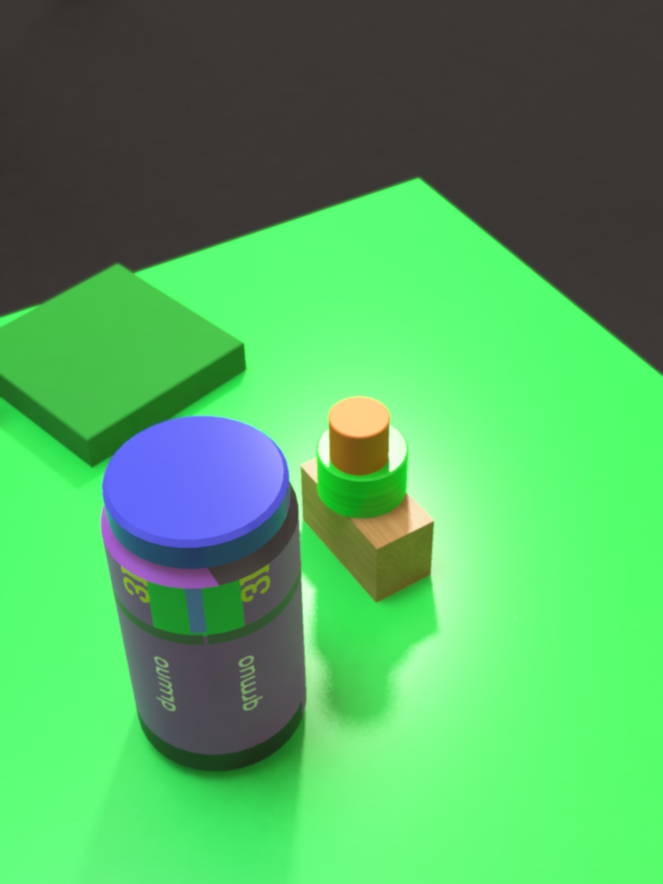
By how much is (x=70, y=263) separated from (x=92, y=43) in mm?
848

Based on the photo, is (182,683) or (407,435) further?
(407,435)

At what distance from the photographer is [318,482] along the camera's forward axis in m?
0.588

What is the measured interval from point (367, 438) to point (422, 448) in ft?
0.414

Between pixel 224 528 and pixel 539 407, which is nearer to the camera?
pixel 224 528

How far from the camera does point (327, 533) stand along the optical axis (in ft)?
2.016

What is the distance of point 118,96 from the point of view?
2.612 metres

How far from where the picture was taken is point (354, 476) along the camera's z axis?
0.567m

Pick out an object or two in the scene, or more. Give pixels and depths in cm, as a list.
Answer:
- cylinder [359,436]: 55.1 cm
- block [372,542]: 57.3 cm

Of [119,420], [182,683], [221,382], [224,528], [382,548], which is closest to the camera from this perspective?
[224,528]

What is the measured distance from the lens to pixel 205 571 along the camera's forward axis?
444 millimetres

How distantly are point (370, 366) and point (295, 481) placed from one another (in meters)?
0.102

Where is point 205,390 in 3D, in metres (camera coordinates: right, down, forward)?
(-0.070, -0.029, 0.704)

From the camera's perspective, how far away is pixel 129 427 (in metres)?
0.671

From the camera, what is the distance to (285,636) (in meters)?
0.488

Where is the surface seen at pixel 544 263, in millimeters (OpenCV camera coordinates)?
(365, -305, 2157)

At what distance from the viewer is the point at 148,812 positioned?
1.694ft

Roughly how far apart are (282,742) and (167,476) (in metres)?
0.142
